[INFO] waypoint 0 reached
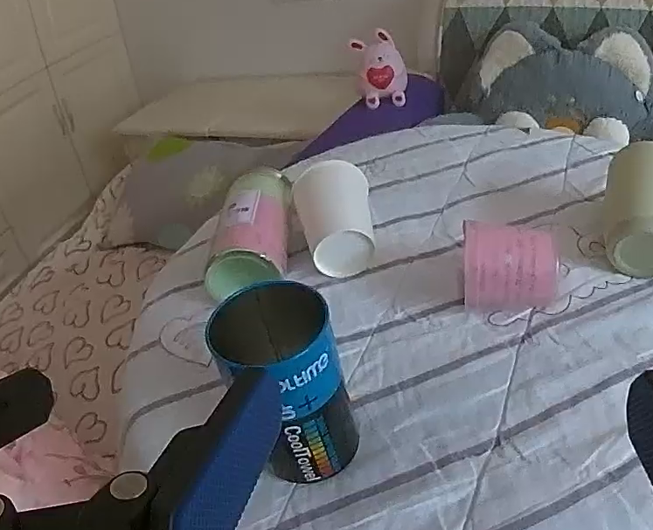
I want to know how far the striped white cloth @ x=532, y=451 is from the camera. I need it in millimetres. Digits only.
282
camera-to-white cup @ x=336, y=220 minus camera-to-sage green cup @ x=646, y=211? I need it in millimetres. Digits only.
88
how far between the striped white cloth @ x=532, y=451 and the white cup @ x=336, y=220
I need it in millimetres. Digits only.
235
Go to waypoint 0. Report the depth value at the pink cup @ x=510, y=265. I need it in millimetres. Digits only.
352
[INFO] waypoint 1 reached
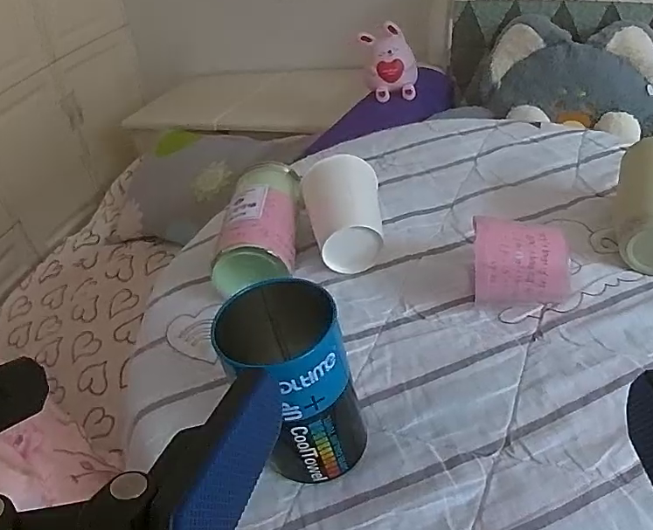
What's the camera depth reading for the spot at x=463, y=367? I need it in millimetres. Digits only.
343
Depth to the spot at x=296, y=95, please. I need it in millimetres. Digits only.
1511
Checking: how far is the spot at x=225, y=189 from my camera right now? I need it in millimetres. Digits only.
1255
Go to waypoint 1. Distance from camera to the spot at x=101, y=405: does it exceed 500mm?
Yes
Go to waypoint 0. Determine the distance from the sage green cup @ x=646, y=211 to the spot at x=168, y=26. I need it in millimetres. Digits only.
1914
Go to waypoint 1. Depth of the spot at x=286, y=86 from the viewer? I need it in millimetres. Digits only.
1600
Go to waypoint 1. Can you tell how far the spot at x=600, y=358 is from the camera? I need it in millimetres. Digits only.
313
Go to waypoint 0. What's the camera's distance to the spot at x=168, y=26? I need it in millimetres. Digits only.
1836
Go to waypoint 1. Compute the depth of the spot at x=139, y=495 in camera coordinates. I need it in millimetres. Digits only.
83
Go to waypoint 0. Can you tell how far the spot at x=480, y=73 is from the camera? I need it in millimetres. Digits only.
1053
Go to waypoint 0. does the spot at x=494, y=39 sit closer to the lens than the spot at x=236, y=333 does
No
